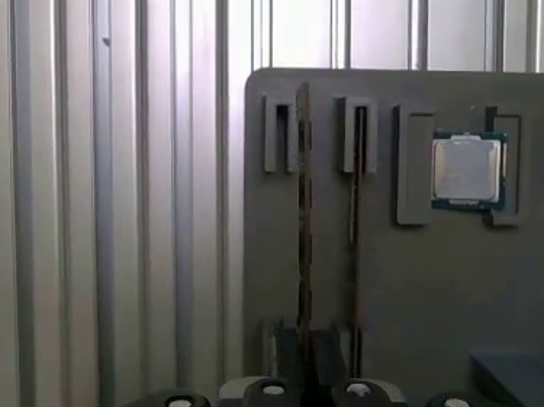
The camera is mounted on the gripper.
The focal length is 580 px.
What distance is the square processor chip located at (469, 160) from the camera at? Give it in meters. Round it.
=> ~0.27 meters
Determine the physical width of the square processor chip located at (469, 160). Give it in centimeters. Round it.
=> ~3 centimeters
